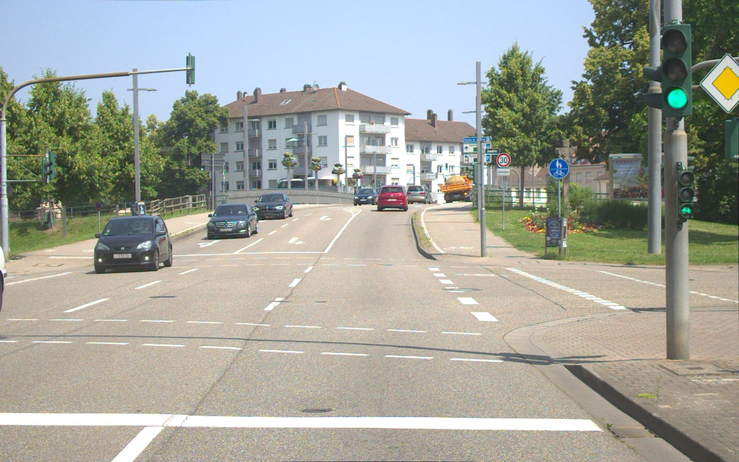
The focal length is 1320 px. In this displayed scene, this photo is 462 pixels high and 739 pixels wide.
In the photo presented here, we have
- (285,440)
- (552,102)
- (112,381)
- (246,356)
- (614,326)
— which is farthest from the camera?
(552,102)

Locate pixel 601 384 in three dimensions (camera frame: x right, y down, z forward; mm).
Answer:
(2045, 1370, 11493)

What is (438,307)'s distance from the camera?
20.9 metres

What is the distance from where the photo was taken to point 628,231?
5585 centimetres

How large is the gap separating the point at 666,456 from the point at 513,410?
76.2 inches

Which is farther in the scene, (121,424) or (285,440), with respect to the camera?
(121,424)

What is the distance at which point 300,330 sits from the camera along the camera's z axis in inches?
662

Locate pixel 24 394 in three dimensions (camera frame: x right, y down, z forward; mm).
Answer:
(-2789, 1358, 10720)

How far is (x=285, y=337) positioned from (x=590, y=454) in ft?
25.2

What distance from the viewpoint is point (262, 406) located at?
33.7 feet

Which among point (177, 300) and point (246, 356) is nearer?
point (246, 356)

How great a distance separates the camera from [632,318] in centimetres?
1933

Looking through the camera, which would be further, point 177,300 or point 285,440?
point 177,300

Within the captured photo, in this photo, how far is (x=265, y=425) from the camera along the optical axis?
368 inches

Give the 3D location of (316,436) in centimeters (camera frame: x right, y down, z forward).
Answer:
(-35, 142, 899)

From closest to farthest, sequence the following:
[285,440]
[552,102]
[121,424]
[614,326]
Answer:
[285,440], [121,424], [614,326], [552,102]

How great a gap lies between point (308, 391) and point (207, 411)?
133cm

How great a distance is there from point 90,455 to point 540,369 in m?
5.94

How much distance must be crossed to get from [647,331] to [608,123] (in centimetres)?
5801

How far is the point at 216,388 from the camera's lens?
11.3 metres

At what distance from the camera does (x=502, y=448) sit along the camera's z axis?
28.2 ft

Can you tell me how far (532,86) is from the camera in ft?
245

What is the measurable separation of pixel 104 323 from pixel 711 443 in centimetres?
1106
